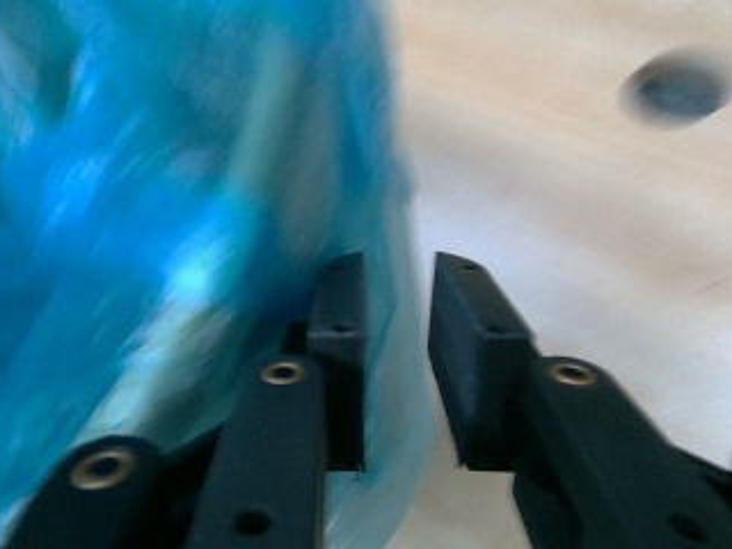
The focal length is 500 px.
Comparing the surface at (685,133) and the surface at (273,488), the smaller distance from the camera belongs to the surface at (273,488).
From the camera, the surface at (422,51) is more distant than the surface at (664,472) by 29 cm.
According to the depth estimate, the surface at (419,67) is 34 cm from the camera.
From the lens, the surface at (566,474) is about 6 cm away.
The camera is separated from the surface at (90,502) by 5 cm.
